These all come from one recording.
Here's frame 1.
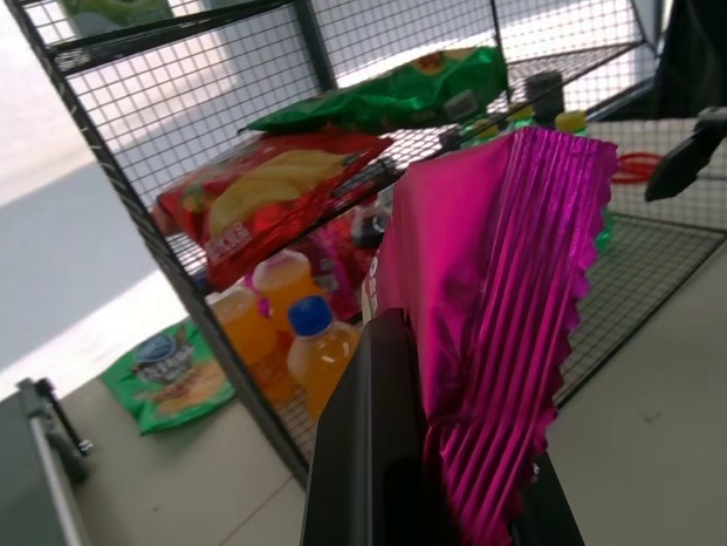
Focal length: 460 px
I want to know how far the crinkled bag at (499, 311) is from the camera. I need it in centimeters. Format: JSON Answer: {"value_cm": 6.1}
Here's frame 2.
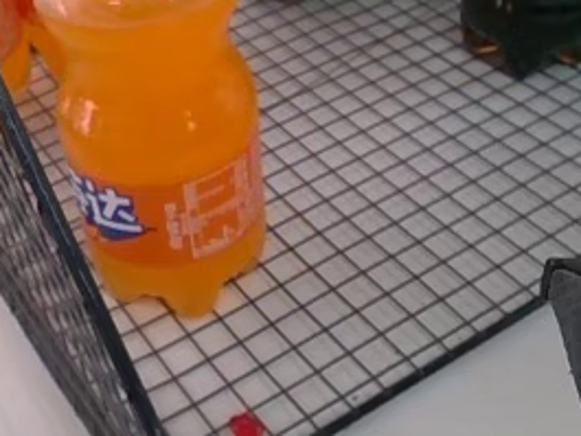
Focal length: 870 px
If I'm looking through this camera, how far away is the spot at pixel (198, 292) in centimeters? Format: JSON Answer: {"value_cm": 28.2}
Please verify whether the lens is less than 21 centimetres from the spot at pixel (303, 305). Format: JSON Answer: {"value": false}
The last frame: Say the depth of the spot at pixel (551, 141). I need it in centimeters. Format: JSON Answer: {"value_cm": 35.2}
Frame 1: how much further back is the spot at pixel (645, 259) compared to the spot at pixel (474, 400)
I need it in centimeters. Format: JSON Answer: {"value_cm": 43.0}
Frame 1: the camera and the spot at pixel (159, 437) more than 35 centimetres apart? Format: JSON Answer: {"value": true}
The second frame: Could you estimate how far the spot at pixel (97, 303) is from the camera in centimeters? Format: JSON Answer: {"value_cm": 17.3}
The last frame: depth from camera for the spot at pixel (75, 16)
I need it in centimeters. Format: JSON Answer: {"value_cm": 22.1}
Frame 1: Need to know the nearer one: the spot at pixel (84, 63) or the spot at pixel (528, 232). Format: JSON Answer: {"value": "spot at pixel (528, 232)"}
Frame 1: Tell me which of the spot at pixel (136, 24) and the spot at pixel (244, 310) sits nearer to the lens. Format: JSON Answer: {"value": "spot at pixel (136, 24)"}
